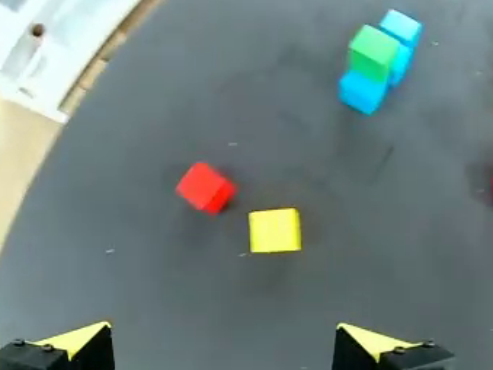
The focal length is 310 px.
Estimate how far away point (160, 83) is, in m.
0.31
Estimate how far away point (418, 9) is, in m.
0.22
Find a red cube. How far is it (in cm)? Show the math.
Pixel: (205, 188)
Endpoints: (193, 205), (219, 172)
Size in the image = √((219 - 193)² + (205 - 172)²) = 42 px
Actual size ≈ 3.4 cm
Distance from the camera = focal length · actual size / size in the image = 310 · 3.4 / 42 = 25.1 cm
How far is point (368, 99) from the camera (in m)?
0.21
